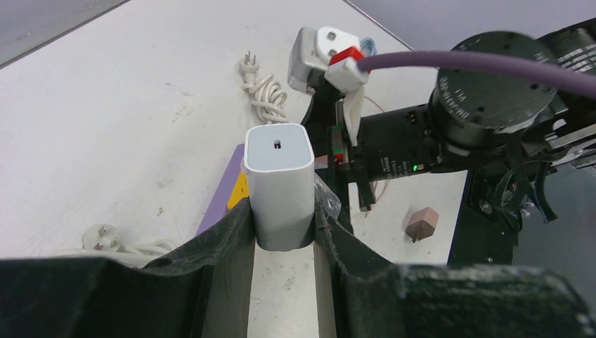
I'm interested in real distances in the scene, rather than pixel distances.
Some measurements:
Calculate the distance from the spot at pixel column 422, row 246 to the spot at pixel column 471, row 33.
Straight line: 54.0 cm.

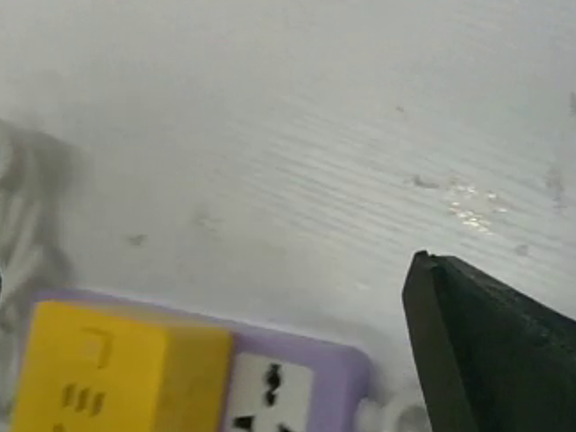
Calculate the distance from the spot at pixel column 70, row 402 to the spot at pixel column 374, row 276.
Straight line: 13.6 cm.

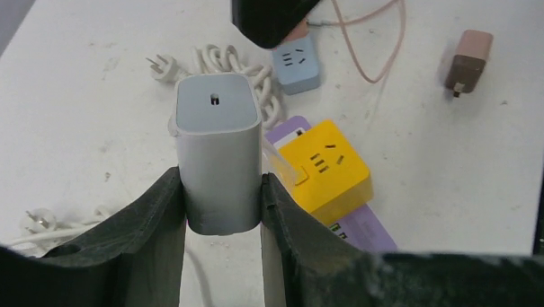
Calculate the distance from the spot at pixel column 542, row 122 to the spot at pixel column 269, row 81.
Straight line: 25.7 cm.

